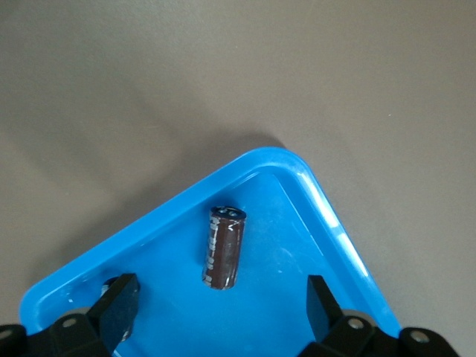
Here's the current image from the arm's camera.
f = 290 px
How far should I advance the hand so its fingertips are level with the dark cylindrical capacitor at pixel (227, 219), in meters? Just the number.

0.052

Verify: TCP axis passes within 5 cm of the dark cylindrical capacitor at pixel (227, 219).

Yep.

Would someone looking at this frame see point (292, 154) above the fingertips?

Yep.

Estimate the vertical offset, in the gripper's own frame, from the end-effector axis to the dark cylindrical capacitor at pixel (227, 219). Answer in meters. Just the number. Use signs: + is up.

0.030

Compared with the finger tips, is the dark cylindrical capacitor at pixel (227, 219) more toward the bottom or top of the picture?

Top.

